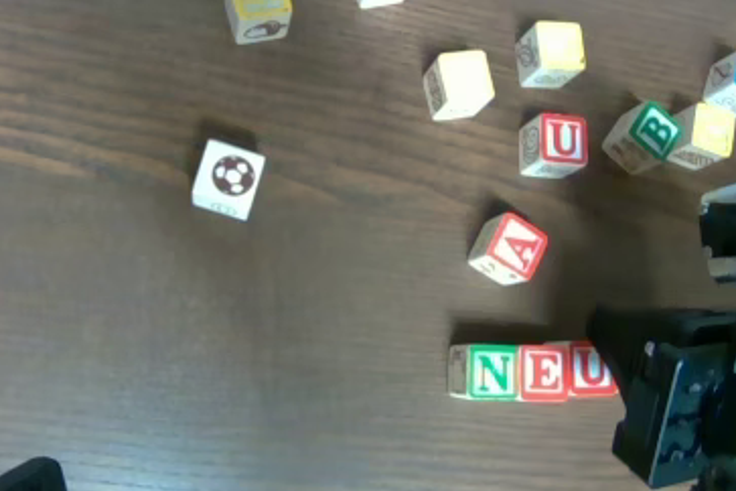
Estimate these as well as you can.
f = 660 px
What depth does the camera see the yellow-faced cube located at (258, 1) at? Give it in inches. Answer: approximately 14.0 in
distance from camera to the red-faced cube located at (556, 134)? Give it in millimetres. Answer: approximately 389 mm
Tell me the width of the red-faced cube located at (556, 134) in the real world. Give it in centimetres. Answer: approximately 3.9 cm
